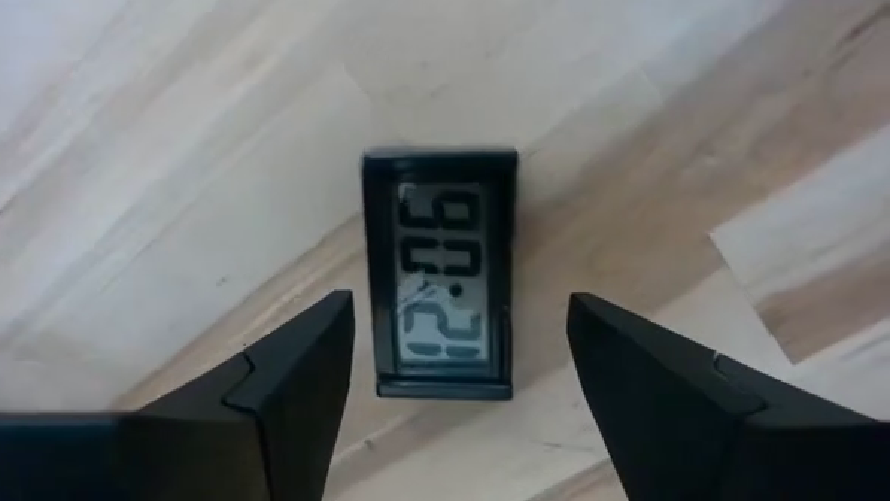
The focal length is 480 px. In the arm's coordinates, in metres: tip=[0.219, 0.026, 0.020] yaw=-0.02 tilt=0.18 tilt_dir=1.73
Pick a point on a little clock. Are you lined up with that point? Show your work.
Little clock: at (440, 269)
Going straight down, the gripper lands at: (457, 299)
Offset right in the picture: about -0.004 m
Offset up in the picture: about 0.008 m
Picture right, in the arm's axes = (cos(yaw), sin(yaw)) = (cos(-0.02), sin(-0.02)) = (1.000, -0.020)
Picture up, in the arm's axes = (-sin(yaw), cos(yaw)) = (0.020, 1.000)
Move = offset right * picture right + offset up * picture up = -0.004 * (1.000, -0.020) + 0.008 * (0.020, 1.000) = (-0.004, 0.008) m
Target = tip + move = (0.219, 0.026) + (-0.004, 0.008) = (0.215, 0.034) m
Distance to move = sqrt((-0.004)^2 + 0.008^2) = 0.009 m
Lined up (within 0.02 m)? 0.009 < 0.02, so yes
